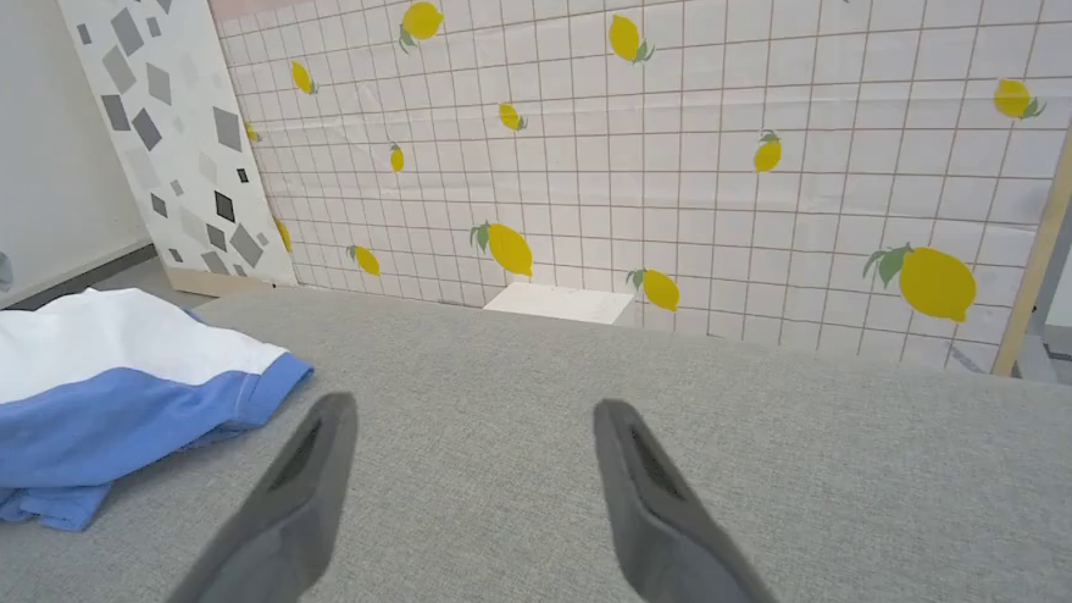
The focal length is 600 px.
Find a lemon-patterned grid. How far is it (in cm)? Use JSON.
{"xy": [905, 87], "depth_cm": 64.0}
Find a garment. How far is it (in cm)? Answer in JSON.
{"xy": [48, 398], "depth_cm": 31.0}
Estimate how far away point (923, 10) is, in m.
0.601
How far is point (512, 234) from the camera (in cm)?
102.2
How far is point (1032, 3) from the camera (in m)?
0.551
